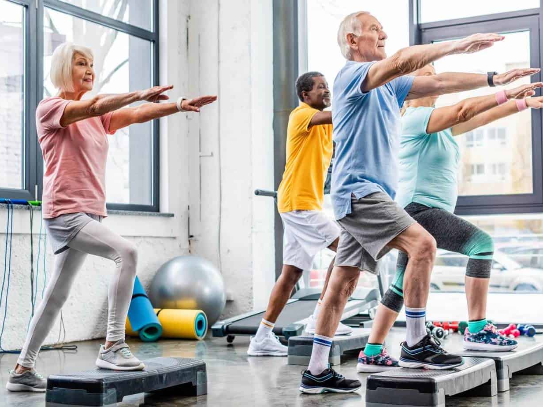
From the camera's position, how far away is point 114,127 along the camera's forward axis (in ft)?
11.2

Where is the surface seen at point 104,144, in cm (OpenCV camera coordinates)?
(-75, -26, 338)

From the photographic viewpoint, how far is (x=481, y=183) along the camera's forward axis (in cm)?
596

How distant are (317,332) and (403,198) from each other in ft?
2.60

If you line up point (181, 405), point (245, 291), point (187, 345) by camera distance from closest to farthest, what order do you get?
point (181, 405)
point (187, 345)
point (245, 291)

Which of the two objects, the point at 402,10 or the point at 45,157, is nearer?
the point at 45,157

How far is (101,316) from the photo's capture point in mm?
5727

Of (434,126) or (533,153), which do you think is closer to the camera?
(434,126)

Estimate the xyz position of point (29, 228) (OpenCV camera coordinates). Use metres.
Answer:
(-1.63, 0.17, 5.11)

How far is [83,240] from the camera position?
311 centimetres

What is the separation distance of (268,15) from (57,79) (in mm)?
3636

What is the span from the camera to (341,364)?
398cm

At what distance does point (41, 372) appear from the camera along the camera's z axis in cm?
396

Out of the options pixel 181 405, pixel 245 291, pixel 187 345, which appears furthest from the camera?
pixel 245 291

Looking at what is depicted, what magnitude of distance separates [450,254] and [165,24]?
310cm

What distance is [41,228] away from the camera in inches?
204

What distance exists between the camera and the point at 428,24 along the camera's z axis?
20.3ft

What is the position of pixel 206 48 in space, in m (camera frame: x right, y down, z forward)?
(-0.57, -1.36, 6.63)

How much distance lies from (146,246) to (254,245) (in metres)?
0.89

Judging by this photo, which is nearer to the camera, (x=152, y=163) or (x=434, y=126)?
(x=434, y=126)

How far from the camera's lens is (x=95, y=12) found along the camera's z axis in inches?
234

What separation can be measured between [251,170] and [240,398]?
3.45 m

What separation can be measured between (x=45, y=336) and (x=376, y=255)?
154cm
